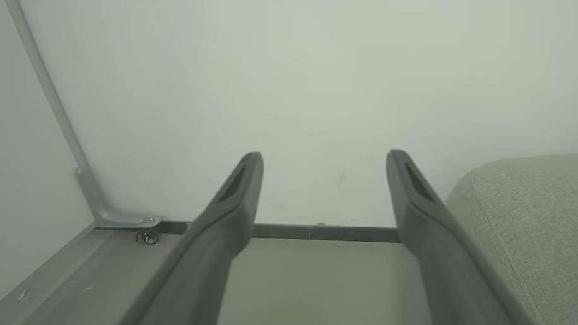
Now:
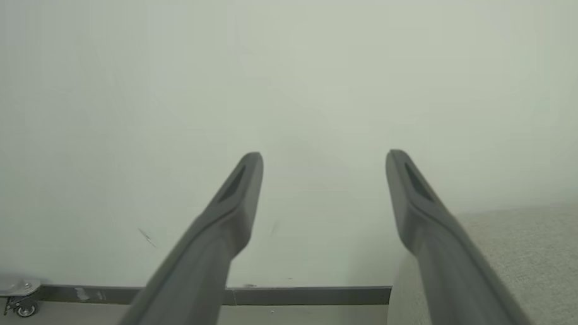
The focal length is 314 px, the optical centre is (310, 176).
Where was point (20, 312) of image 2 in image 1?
[147, 240]
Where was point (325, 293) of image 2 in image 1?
[383, 233]
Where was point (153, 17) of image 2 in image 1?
[252, 7]
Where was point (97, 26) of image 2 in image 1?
[210, 17]
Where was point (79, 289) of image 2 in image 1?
[188, 224]
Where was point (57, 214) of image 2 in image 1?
[174, 165]
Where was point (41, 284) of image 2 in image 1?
[161, 220]
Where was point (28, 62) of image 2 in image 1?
[157, 47]
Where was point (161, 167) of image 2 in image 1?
[254, 127]
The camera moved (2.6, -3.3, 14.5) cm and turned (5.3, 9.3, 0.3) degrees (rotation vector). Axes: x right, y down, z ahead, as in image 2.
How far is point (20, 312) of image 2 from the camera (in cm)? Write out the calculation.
Same point in image 1: (147, 240)
Lens distortion: too large to triangulate
Depth by eye: about 69.9 cm
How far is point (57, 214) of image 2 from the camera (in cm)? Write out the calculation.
Same point in image 1: (174, 165)
Lens distortion: too large to triangulate
Depth by eye: about 65.4 cm
